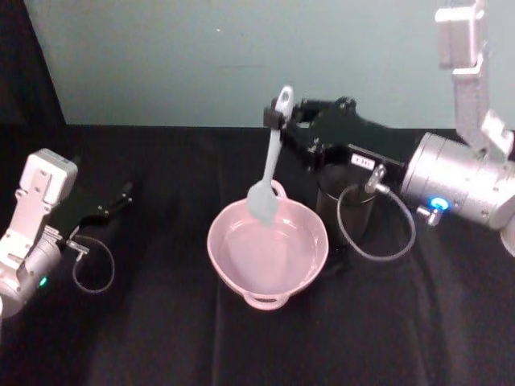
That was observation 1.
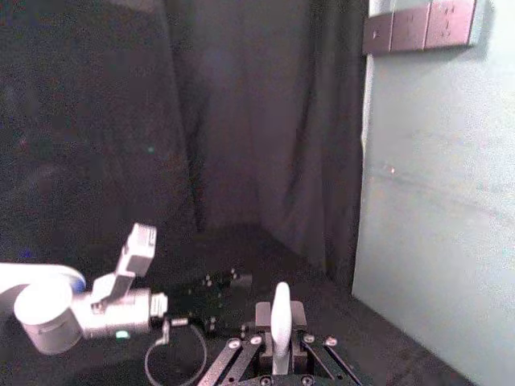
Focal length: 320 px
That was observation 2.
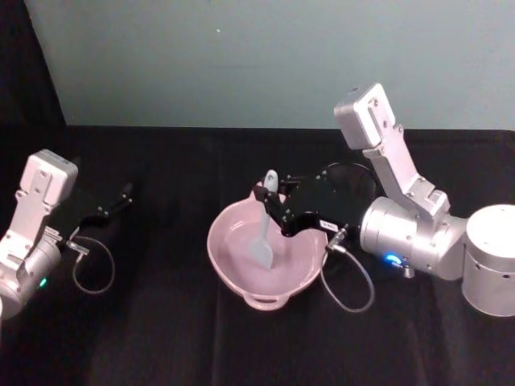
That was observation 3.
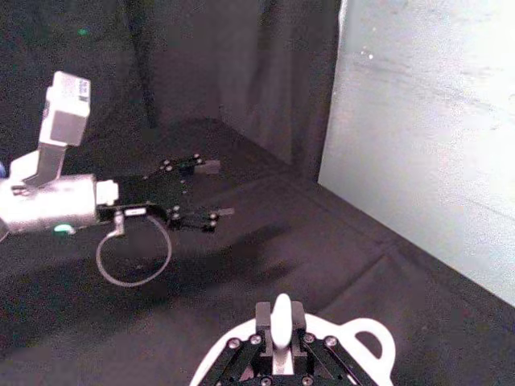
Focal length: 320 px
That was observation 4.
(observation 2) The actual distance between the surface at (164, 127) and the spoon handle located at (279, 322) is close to 70.9 centimeters.
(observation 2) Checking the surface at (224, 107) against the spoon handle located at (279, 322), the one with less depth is the spoon handle located at (279, 322).
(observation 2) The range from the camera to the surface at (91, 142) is 72.0 centimeters.
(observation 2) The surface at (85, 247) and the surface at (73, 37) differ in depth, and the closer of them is the surface at (73, 37).
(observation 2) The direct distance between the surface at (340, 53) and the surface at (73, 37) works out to 62.0 centimeters.
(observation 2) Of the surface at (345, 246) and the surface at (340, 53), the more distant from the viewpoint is the surface at (345, 246).
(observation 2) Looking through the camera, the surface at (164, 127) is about 76.8 centimeters away.
